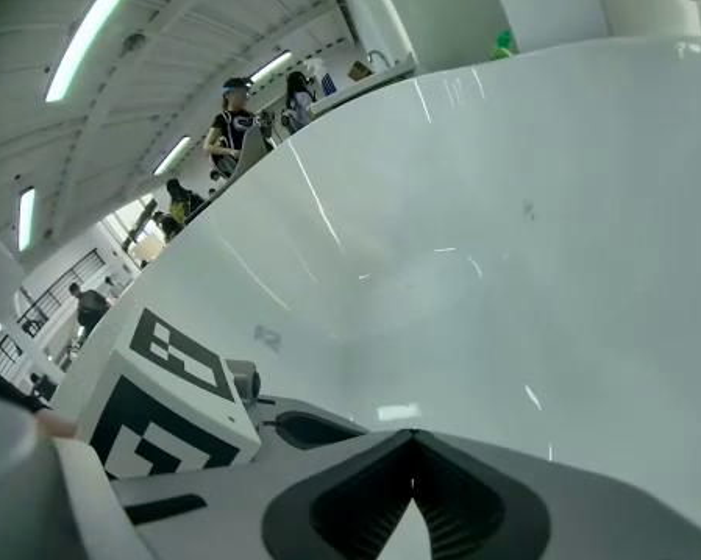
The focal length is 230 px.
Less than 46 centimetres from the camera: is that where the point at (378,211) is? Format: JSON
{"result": false}
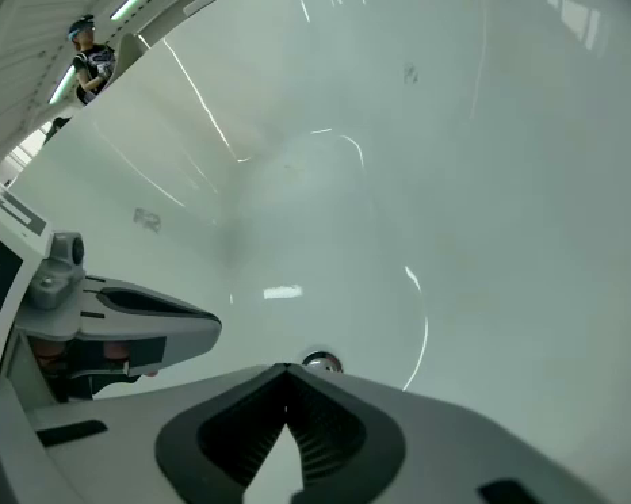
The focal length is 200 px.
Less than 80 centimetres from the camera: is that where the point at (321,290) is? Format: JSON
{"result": true}
